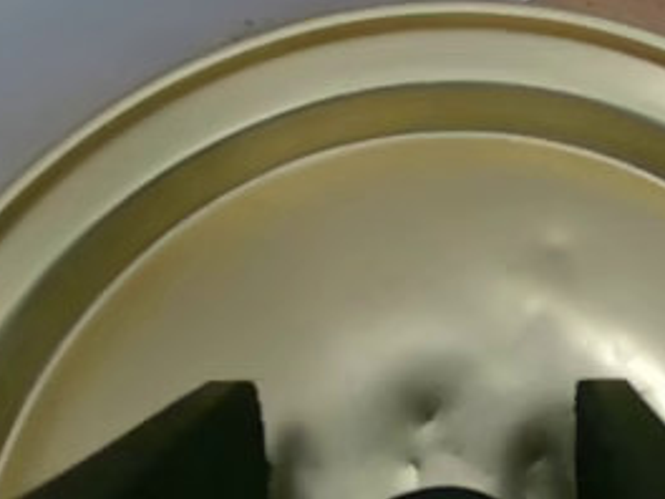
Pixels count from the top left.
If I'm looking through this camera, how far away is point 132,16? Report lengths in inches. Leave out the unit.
6.6

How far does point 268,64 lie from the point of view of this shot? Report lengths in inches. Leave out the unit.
6.0

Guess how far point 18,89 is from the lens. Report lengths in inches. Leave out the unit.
6.8

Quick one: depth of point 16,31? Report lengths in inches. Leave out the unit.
6.2

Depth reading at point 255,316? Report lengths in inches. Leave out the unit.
5.9

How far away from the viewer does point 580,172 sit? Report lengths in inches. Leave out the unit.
5.8

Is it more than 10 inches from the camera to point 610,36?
No

